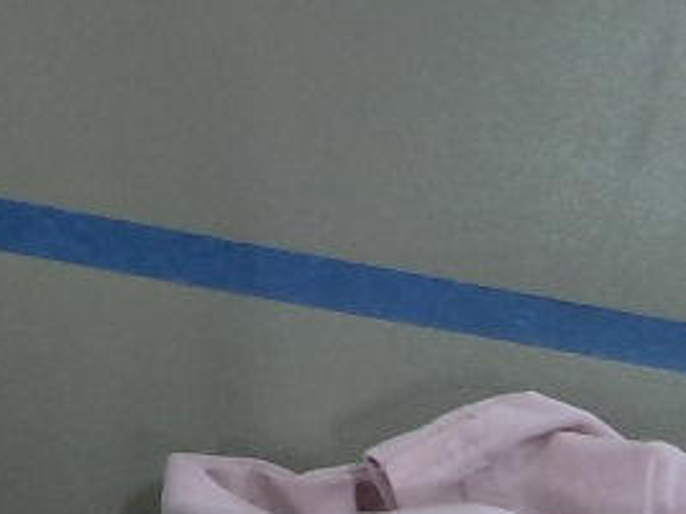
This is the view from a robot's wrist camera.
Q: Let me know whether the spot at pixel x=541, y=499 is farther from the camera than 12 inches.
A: No.
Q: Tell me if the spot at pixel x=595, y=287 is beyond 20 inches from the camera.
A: No.
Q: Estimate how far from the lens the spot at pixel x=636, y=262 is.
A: 9.3 inches.
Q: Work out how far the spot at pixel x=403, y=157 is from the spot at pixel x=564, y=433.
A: 2.4 inches.
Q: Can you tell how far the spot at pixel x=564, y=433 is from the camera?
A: 8.6 inches.
